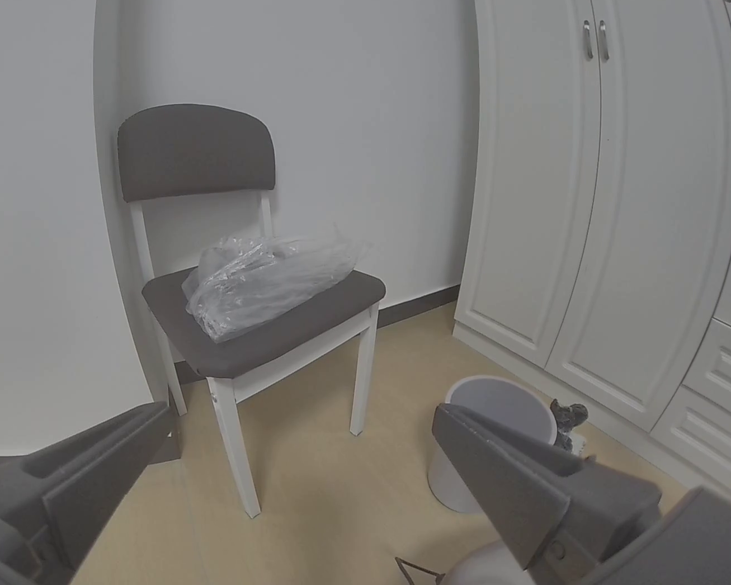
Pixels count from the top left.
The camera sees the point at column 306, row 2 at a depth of 23 inches.
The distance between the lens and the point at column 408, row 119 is 37 inches.
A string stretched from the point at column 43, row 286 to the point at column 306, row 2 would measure 38 inches.
